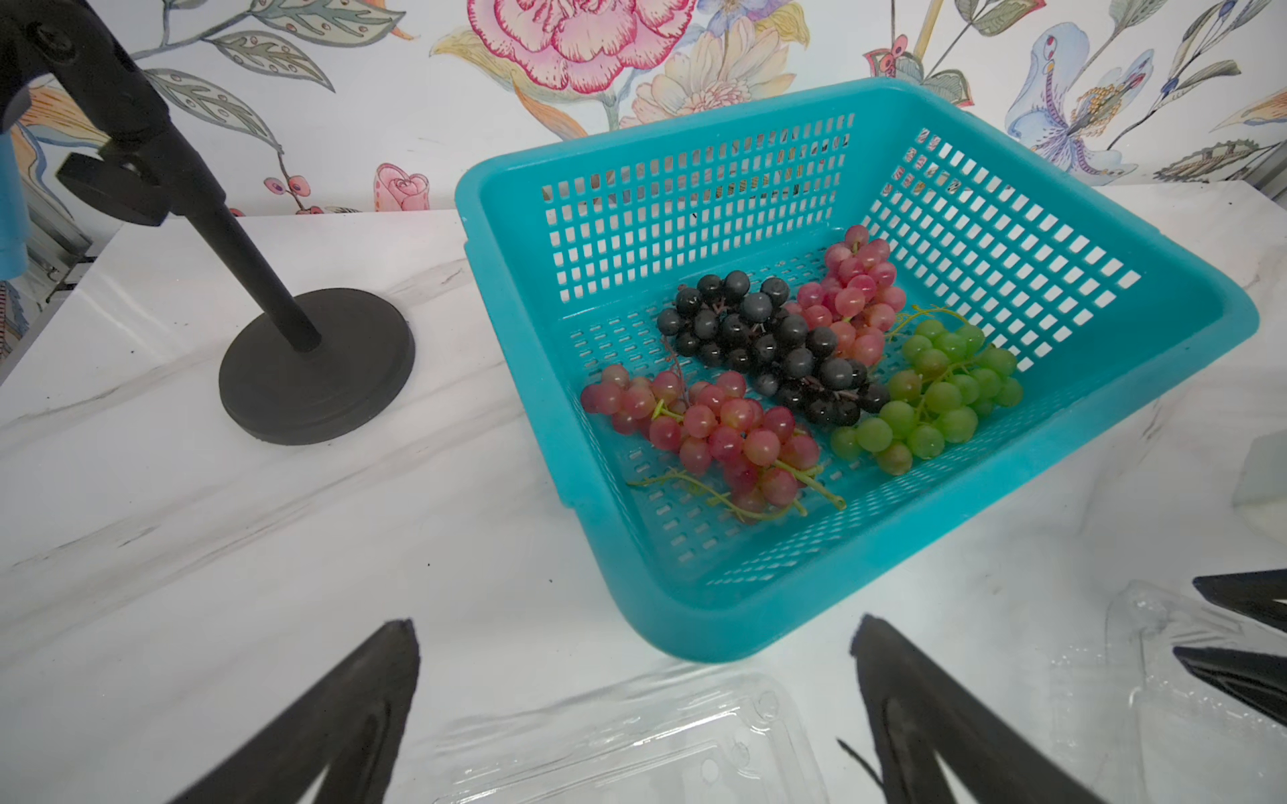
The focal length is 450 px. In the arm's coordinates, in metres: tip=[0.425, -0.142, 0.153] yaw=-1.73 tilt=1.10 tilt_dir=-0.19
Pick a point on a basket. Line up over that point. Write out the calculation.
Basket: pixel (703, 626)
Where the gripper would land: (620, 698)
Gap right in the picture ~ 0.022 m
Gap up in the picture ~ 0.011 m
Picture right, in the arm's axes = (cos(yaw), sin(yaw)) = (cos(-1.73), sin(-1.73)) = (-0.159, -0.987)
Picture up, in the arm's axes = (-sin(yaw), cos(yaw)) = (0.987, -0.159)
Move = gap right * picture right + gap up * picture up = 0.022 * (-0.159, -0.987) + 0.011 * (0.987, -0.159) = (0.007, -0.023) m
Goal = tip + move = (0.425, -0.142) + (0.007, -0.023) = (0.432, -0.165) m
Distance to move = sqrt(0.007**2 + (-0.023)**2) = 0.024 m
Lined up before moving (within 0.02 m)? 0.024 >= 0.02, so no
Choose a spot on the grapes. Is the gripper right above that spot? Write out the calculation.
Grapes: pixel (767, 361)
Where the gripper would land: (620, 698)
Gap right in the picture ~ 0.086 m
Gap up in the picture ~ 0.161 m
Picture right, in the arm's axes = (cos(yaw), sin(yaw)) = (cos(-1.73), sin(-1.73)) = (-0.159, -0.987)
Picture up, in the arm's axes = (-sin(yaw), cos(yaw)) = (0.987, -0.159)
Move = gap right * picture right + gap up * picture up = 0.086 * (-0.159, -0.987) + 0.161 * (0.987, -0.159) = (0.145, -0.110) m
Goal = tip + move = (0.425, -0.142) + (0.145, -0.110) = (0.570, -0.252) m
Distance to move = sqrt(0.145**2 + (-0.110)**2) = 0.182 m
Lined up (within 0.02 m)? 0.182 >= 0.02, so no
